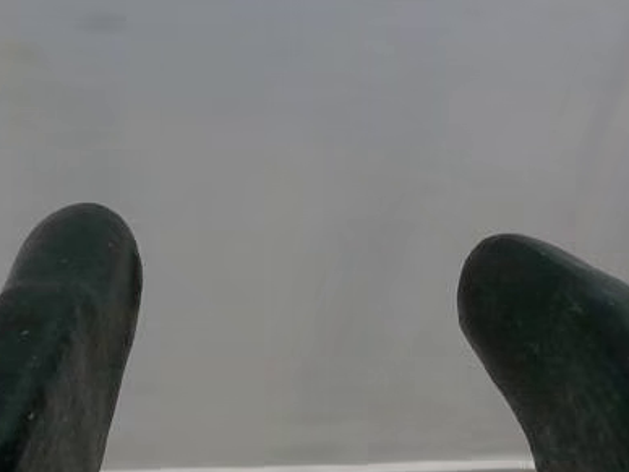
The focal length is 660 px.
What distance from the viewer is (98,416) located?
0.254ft

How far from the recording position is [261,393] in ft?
2.679

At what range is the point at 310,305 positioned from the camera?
2.495 ft

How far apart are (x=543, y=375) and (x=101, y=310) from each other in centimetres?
5.4

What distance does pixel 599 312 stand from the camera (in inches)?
3.06

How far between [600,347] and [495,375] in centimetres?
2.6

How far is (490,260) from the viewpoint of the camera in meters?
0.102

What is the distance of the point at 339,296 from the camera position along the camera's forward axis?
0.760m

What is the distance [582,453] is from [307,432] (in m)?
0.829

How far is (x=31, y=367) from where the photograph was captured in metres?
0.061

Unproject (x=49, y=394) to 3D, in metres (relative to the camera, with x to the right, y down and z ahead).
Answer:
(-0.025, 0.015, 0.060)

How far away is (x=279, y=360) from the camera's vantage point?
79.3 centimetres

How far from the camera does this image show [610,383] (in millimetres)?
71

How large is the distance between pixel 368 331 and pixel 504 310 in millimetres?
704

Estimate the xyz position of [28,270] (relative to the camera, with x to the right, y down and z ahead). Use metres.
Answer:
(-0.034, 0.004, 0.077)

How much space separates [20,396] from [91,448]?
2.1cm

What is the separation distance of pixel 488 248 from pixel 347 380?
746 millimetres

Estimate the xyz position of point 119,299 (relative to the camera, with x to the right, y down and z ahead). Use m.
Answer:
(-0.025, 0.008, 0.085)
